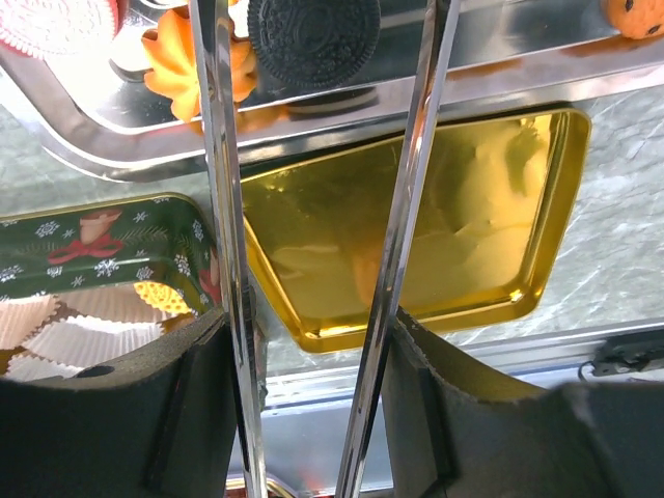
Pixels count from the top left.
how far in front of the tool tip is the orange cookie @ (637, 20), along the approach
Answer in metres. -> 0.082 metres
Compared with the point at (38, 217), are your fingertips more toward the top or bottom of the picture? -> Bottom
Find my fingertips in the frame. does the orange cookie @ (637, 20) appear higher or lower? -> Higher
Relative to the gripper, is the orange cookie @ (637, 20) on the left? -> No
